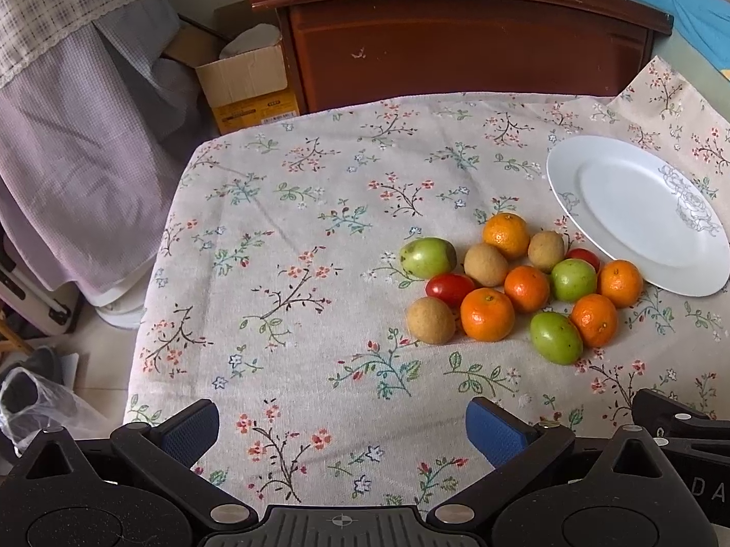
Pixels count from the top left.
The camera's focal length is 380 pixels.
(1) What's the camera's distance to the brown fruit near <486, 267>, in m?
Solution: 0.230
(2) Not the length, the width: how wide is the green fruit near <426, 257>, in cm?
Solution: 2.5
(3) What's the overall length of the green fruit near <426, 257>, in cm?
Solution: 3.6
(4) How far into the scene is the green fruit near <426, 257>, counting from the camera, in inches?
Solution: 9.3
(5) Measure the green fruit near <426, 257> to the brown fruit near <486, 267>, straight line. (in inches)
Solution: 1.5
